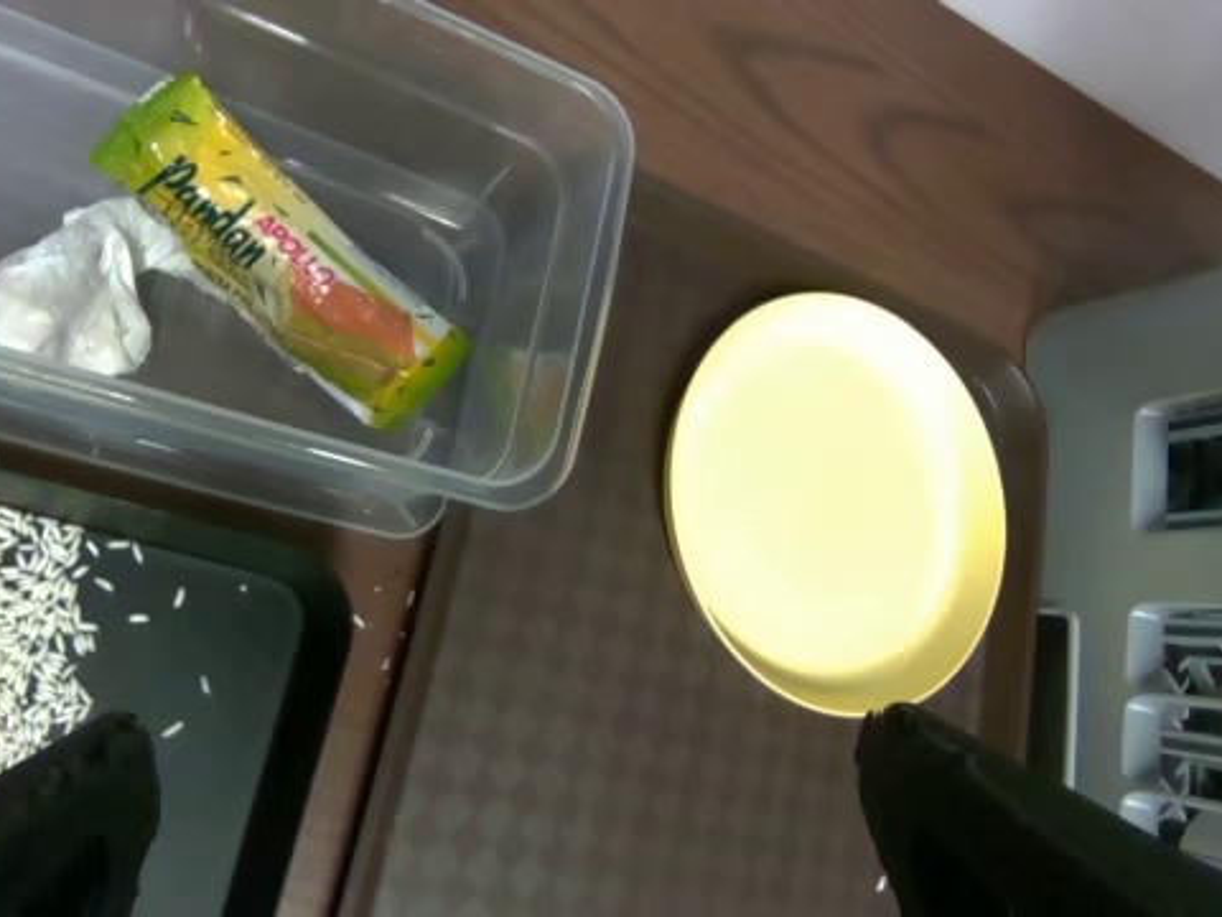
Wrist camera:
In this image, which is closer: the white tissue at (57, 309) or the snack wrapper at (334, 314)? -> It's the white tissue.
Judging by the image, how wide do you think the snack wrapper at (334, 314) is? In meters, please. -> 0.044 m
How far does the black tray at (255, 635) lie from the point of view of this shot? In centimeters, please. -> Depth: 28.7 cm.
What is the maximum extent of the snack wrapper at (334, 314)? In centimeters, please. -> I'd guess 13.3 cm.
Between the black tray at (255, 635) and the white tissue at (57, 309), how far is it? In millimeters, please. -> Close to 123 mm.
